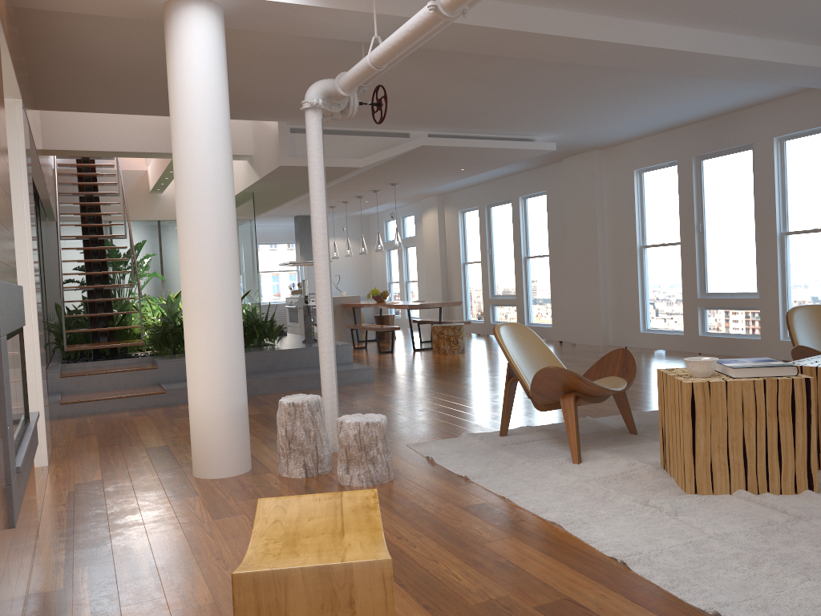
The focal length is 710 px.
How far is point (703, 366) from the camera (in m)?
3.280
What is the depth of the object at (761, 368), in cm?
334.4
